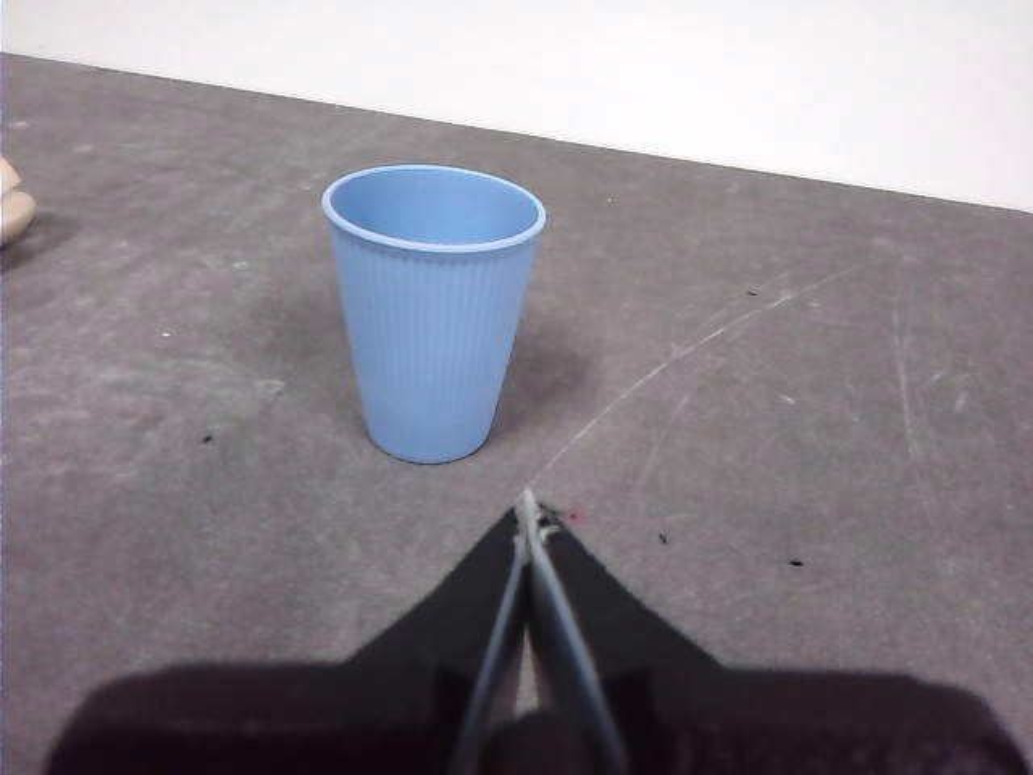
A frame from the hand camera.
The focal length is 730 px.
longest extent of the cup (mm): 124
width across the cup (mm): 70
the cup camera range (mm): 273
